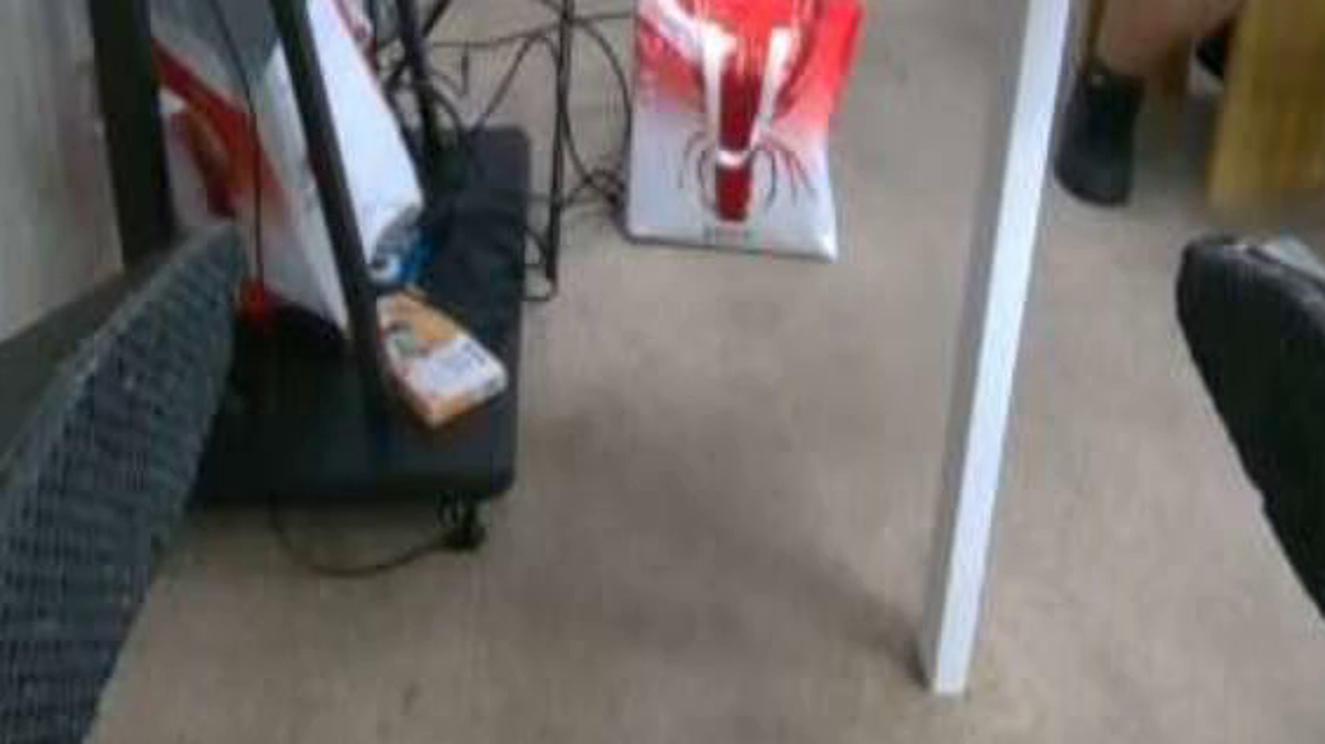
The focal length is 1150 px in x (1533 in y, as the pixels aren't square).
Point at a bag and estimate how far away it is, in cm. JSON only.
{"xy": [747, 34], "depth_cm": 148.2}
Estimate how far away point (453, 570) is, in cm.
108.7
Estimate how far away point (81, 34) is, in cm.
111.5
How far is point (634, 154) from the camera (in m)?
1.559
